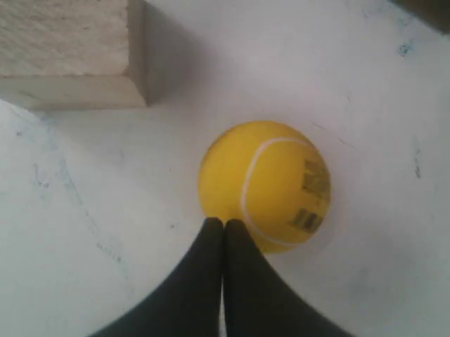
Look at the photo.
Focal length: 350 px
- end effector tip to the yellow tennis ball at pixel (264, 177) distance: 3 centimetres
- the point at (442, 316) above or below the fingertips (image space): below
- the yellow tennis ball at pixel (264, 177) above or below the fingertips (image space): above
